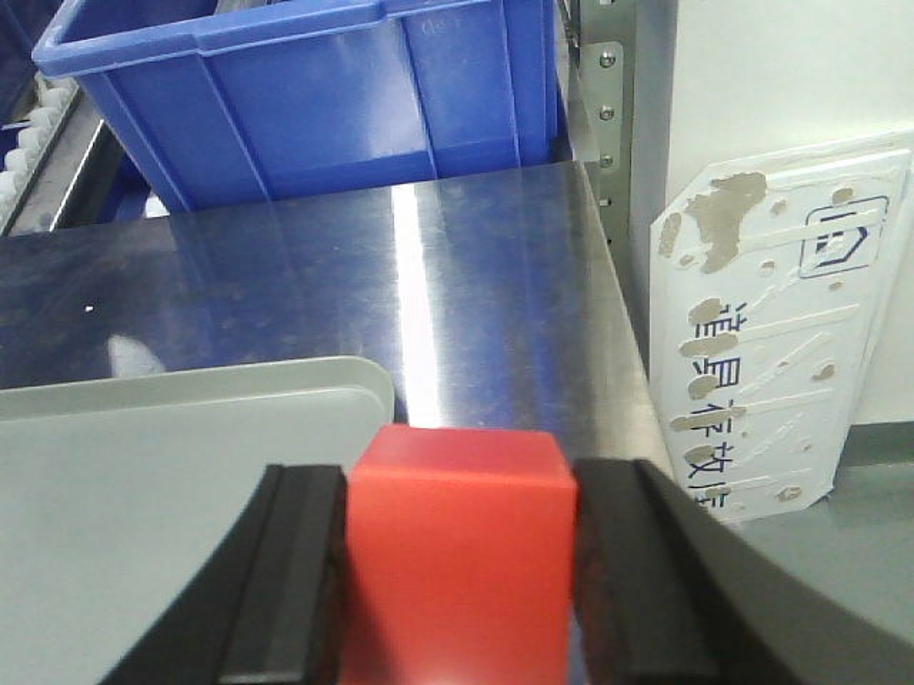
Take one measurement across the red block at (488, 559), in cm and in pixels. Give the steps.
Actual span ≈ 3.2 cm
Endpoints: (348, 554), (571, 563)
Apparent span = √((571 − 348)² + (563 − 554)²) = 223 px
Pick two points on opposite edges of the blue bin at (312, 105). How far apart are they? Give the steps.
Actual span ≈ 32.0 cm
Endpoints: (97, 105), (556, 105)
Apparent span = 556 − 97 = 459 px
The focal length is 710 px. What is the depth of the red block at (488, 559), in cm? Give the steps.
Distance = focal length × actual span ÷ apparent span = 710 × 3.2 ÷ 223 = 10.2 cm
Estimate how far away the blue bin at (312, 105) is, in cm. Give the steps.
Distance = focal length × actual span ÷ apparent span = 710 × 32.0 ÷ 459 = 49.5 cm
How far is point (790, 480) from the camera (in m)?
1.14
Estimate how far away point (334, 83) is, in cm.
48.4
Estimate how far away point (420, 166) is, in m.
0.54
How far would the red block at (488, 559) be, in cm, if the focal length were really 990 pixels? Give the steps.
Distance = focal length × actual span ÷ apparent span = 990 × 3.2 ÷ 223 = 14.2 cm
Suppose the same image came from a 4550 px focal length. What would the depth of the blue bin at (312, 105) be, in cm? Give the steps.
Distance = focal length × actual span ÷ apparent span = 4550 × 32.0 ÷ 459 = 317.2 cm
